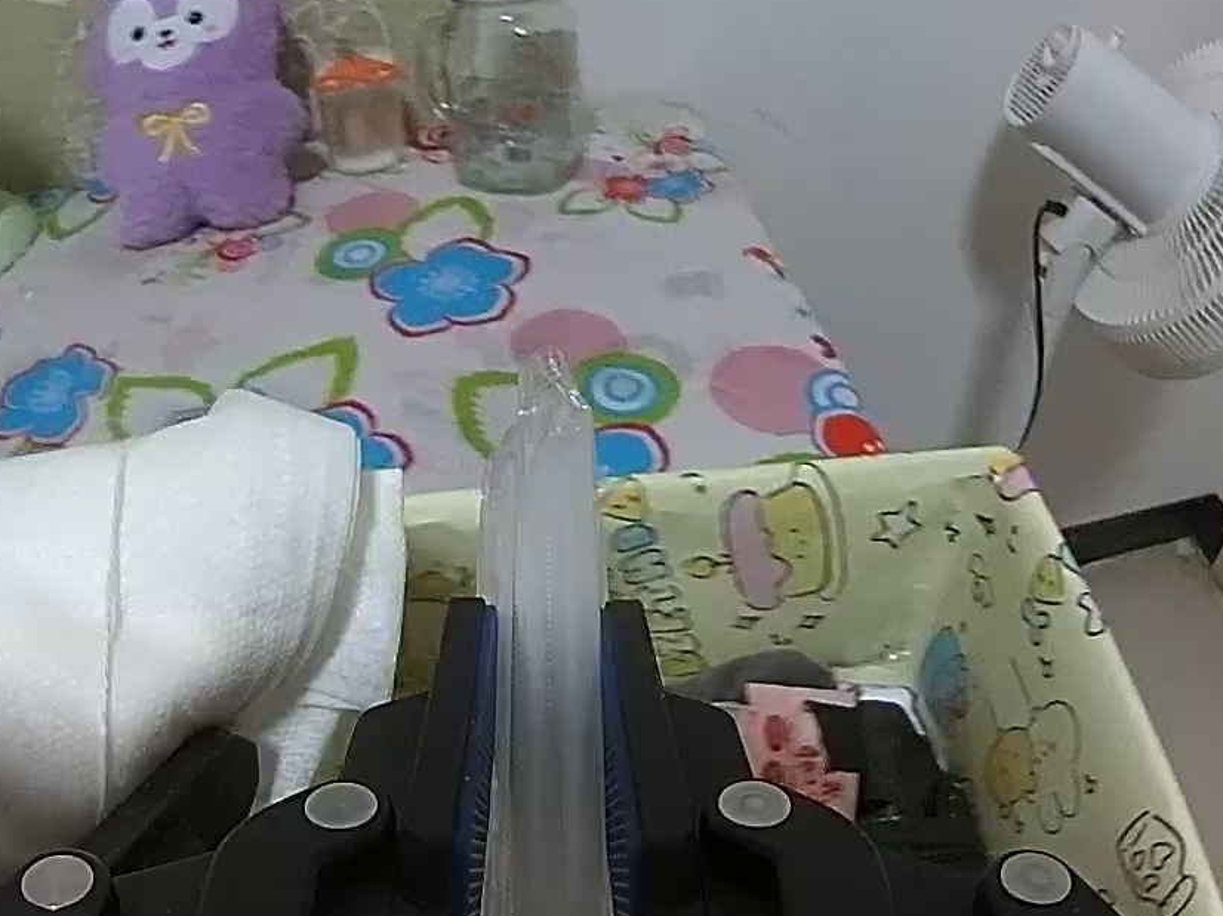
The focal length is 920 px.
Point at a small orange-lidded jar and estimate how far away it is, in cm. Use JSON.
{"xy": [357, 113], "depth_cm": 58.0}
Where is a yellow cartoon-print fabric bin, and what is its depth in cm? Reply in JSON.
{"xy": [1063, 645], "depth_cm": 17.9}
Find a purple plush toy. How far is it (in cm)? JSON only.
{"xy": [193, 80], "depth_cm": 51.7}
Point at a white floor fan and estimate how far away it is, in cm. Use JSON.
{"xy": [1183, 185], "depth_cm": 53.2}
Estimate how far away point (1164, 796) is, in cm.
13.8
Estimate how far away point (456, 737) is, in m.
0.09
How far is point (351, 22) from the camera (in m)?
0.62
